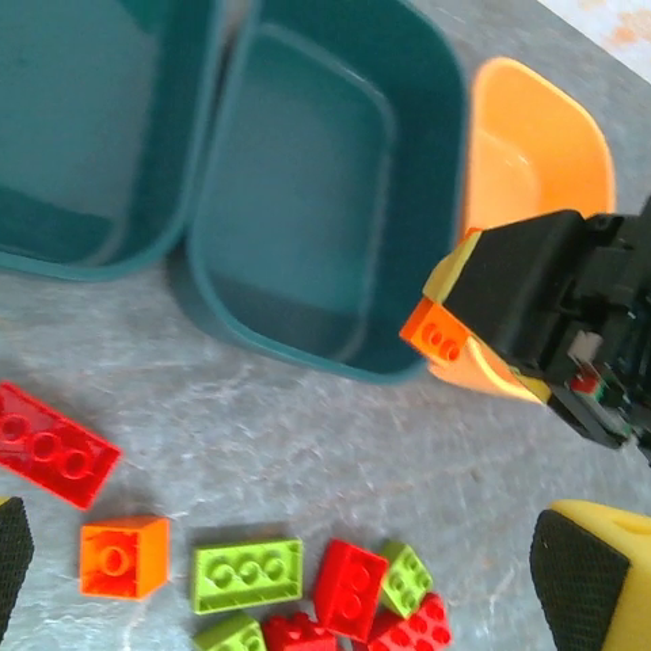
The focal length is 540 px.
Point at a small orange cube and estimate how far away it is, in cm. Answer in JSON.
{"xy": [125, 556], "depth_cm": 24.8}
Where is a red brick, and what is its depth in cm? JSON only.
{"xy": [40, 445], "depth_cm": 24.0}
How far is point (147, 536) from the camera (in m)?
0.25
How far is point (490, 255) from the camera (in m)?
0.21
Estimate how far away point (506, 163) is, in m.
0.46
